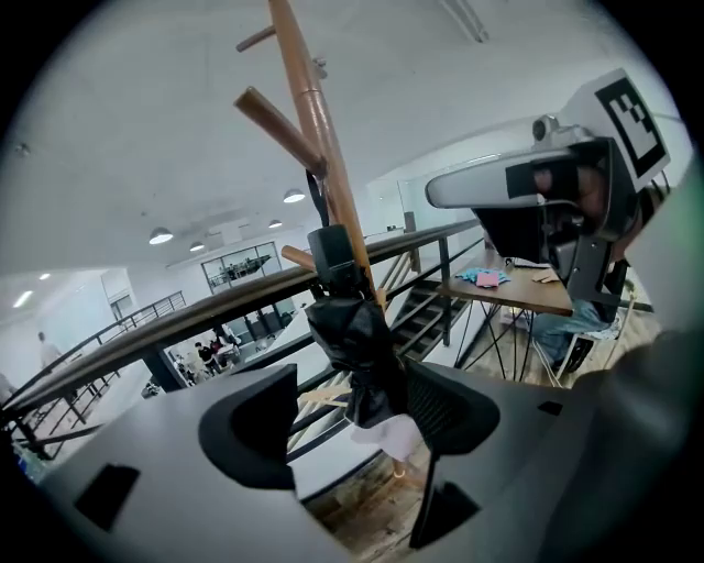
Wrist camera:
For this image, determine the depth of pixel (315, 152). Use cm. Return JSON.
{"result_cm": 12.1}
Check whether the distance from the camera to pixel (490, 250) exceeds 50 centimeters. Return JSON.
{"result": true}
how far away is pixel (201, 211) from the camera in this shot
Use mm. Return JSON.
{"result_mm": 3592}
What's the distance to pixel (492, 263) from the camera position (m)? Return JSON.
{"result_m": 0.911}
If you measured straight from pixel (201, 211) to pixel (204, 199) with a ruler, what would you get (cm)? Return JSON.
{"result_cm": 63.6}
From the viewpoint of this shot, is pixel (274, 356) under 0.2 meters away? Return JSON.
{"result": false}
